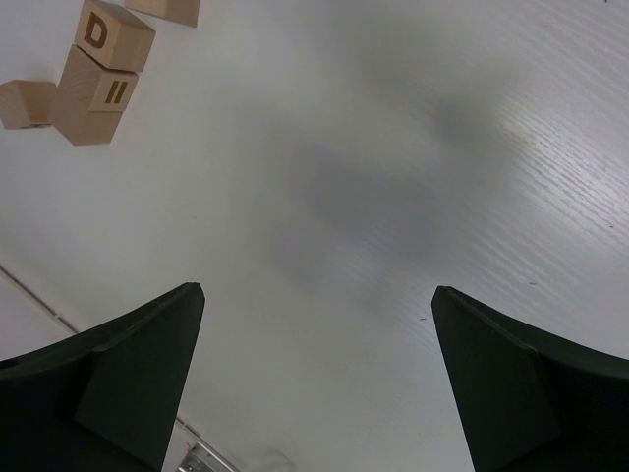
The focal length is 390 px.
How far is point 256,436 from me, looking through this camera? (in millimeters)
About 334 mm
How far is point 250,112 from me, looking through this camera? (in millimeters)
About 247 mm
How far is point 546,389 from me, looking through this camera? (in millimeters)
About 76 mm
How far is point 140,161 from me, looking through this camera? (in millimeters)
About 288 mm
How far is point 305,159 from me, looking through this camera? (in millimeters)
About 244 mm
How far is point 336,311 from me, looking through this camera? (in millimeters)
About 269 mm
